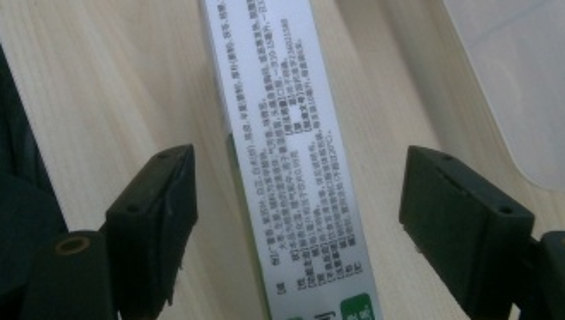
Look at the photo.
How big is the depth gap between the spot at (475, 50) and the spot at (302, 60)? Round it. approx. 0.11 meters
Could you tell me how far apart the spot at (105, 141) and the spot at (302, 60) really are? Round it. approx. 0.12 meters
Distance from camera: which is greater, the spot at (9, 118) or the spot at (305, 225)? the spot at (9, 118)
Between the spot at (9, 118) and the spot at (153, 12), what's the distance? Round it. approx. 0.15 meters
how far away is the spot at (475, 50) from the spot at (305, 225)
Round it. approx. 0.17 meters
Is the spot at (153, 12) at less than 0.28 meters from the camera? yes
